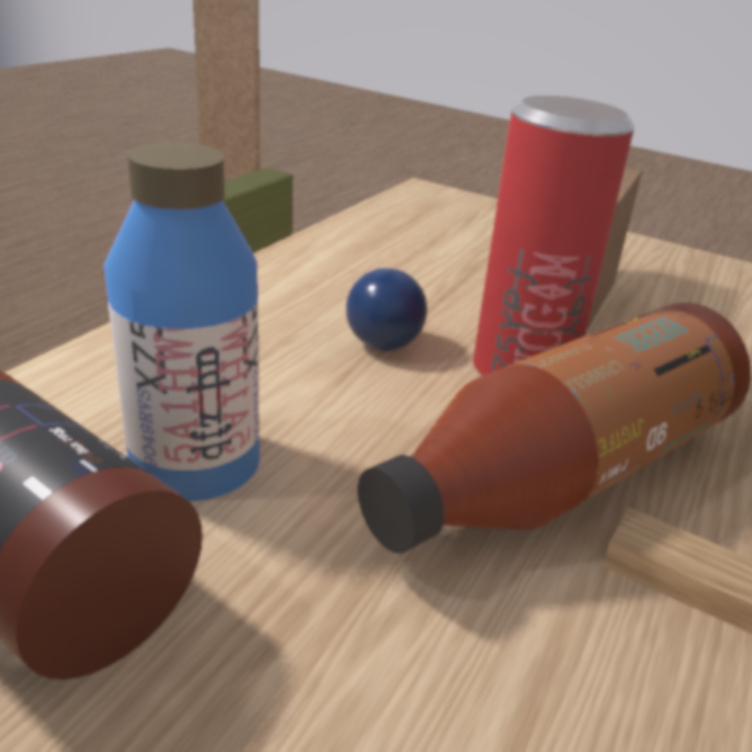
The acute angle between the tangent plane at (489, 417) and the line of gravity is 65 deg.
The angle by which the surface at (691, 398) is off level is 66 deg.
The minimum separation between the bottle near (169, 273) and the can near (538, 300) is 4.7 inches.
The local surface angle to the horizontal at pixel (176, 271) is 63 deg.
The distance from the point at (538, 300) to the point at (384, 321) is 3.1 inches.
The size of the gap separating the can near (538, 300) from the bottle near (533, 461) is 0.5 inches.
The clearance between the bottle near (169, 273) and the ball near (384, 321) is 3.3 inches.
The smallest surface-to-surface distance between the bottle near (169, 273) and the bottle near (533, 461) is 2.2 inches.
